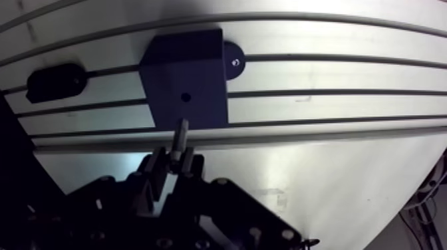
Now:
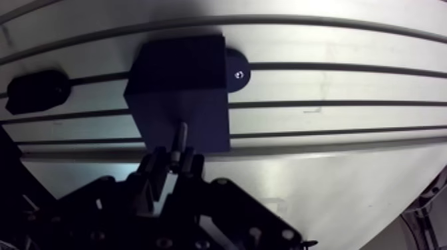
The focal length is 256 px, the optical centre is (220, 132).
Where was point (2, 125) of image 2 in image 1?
[18, 119]
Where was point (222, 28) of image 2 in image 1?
[220, 24]
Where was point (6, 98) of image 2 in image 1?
[26, 89]
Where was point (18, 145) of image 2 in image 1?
[32, 139]
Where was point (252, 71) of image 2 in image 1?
[247, 62]
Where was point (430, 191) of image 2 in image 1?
[428, 185]
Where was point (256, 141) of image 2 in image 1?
[254, 130]
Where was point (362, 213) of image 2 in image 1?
[361, 207]
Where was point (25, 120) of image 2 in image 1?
[41, 112]
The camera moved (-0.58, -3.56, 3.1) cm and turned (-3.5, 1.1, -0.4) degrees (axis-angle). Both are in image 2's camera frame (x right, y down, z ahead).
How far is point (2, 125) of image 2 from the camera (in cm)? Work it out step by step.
Match in image 1: (18, 119)
Lens distortion: too large to triangulate
Depth ≈ 30.0 cm
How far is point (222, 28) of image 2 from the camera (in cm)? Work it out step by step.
Match in image 1: (220, 24)
Lens distortion: too large to triangulate
Depth ≈ 21.2 cm
